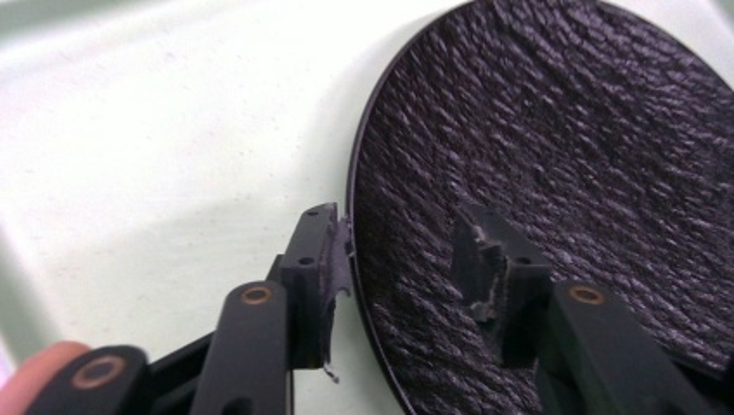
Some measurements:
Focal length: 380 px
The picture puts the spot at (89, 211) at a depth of 0.122 m.
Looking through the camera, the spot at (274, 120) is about 0.144 m away.
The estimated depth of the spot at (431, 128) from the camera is 0.140 m.
